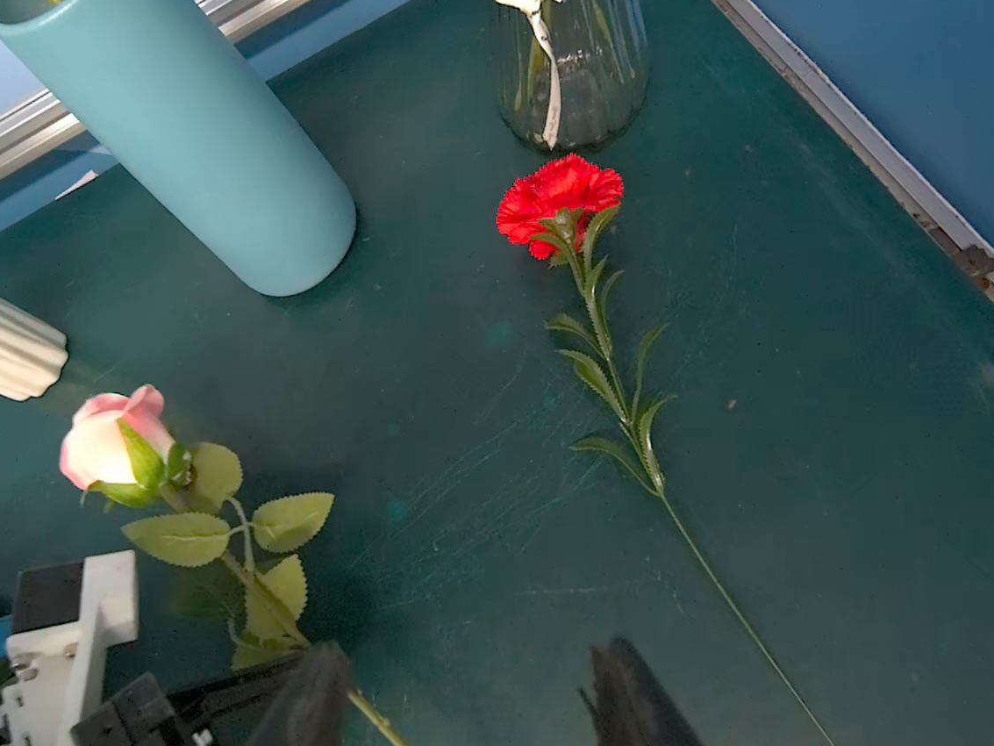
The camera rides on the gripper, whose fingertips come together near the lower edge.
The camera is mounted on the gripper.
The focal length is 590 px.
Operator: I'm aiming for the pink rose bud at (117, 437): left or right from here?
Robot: Left
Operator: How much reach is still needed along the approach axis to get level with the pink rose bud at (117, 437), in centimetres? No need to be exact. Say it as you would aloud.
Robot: Twenty centimetres
